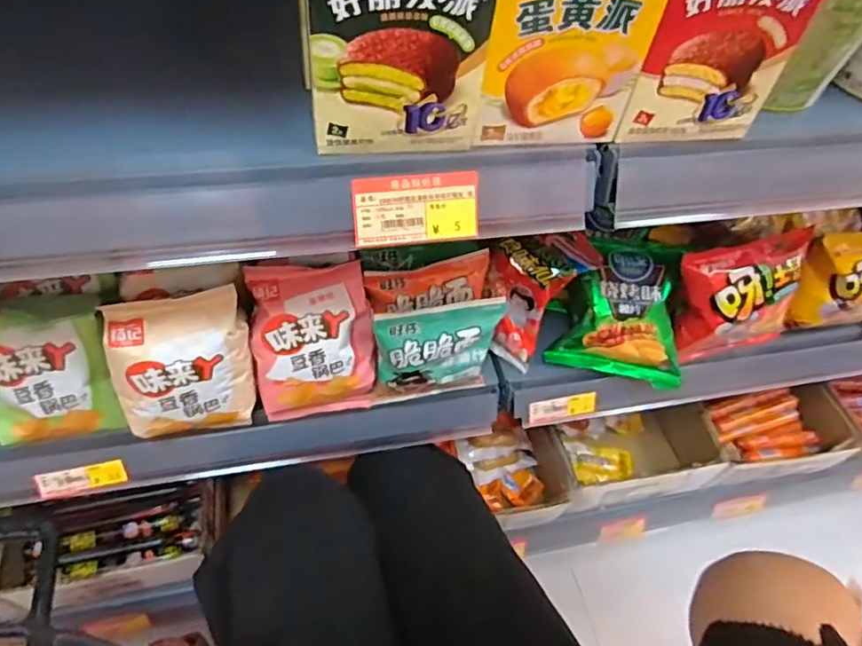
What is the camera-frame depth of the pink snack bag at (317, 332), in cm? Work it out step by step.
Edges: (298, 265), (298, 418)
Physical size across the line of sight ≈ 12.5 cm
Apparent size = 418 - 265 = 153 px
Focal length ≈ 580 px
Depth = focal length * physical size / apparent size = 580 * 12.5 / 153 = 47.4 cm
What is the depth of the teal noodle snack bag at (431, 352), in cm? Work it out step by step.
Edges: (374, 334), (505, 314)
Physical size across the line of sight ≈ 11.0 cm
Apparent size = sqrt((505 - 374)^2 + (334 - 314)^2) = 133 px
Depth = focal length * physical size / apparent size = 580 * 11.0 / 133 = 48.0 cm
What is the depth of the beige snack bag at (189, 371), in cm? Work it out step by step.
Edges: (110, 377), (251, 352)
Physical size across the line of sight ≈ 10.7 cm
Apparent size = sqrt((251 - 110)^2 + (377 - 352)^2) = 143 px
Depth = focal length * physical size / apparent size = 580 * 10.7 / 143 = 43.4 cm
